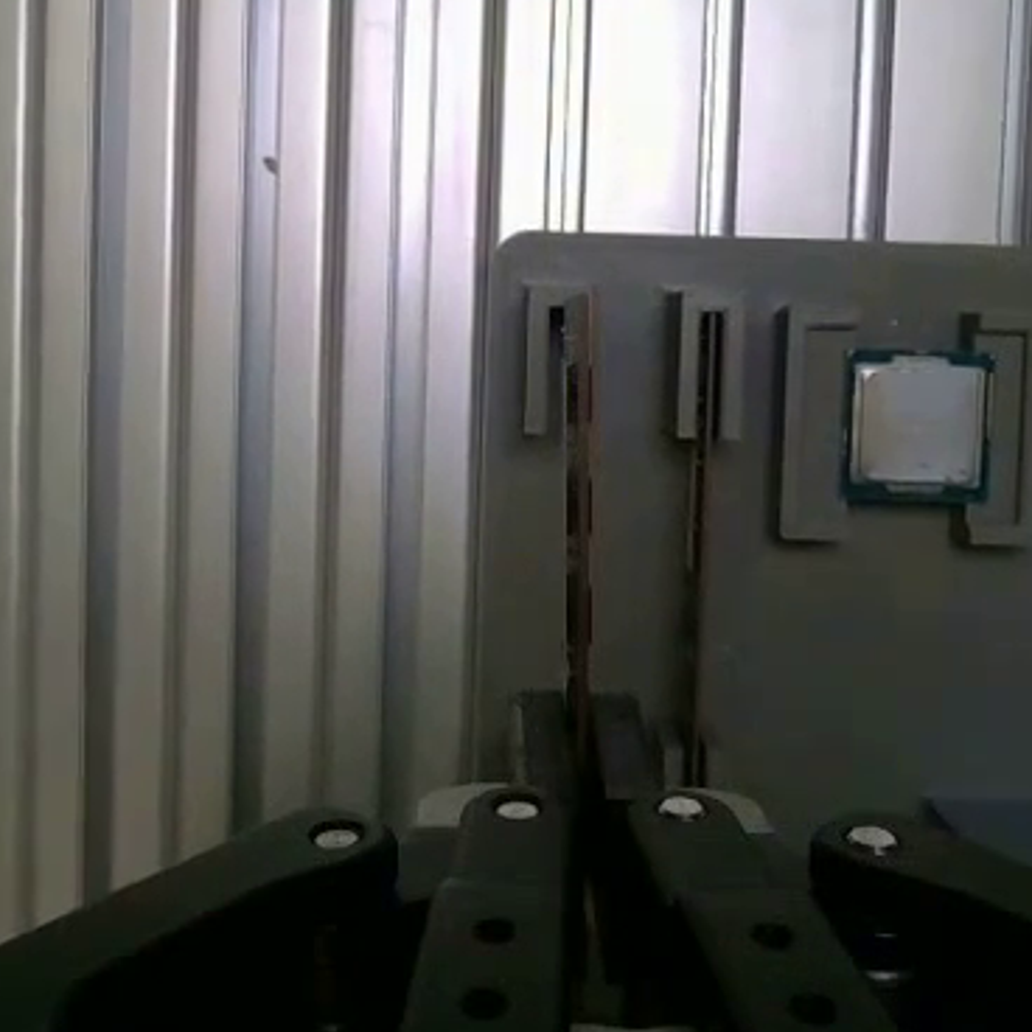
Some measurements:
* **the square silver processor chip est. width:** 33 mm
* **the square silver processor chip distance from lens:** 269 mm
